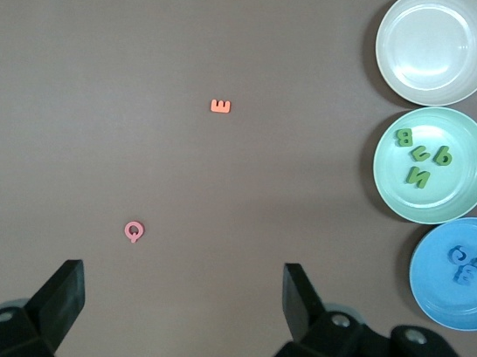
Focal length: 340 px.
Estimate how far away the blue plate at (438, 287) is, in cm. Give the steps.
Physical size ≈ 17.8 cm
Edges: (445, 223), (445, 326)
Size in the image = 326 - 223 = 103 px
Distance = focal length × physical size / size in the image = 340 × 17.8 / 103 = 58.8 cm
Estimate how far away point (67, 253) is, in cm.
61.7
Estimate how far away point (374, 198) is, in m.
0.595
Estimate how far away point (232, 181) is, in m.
0.601
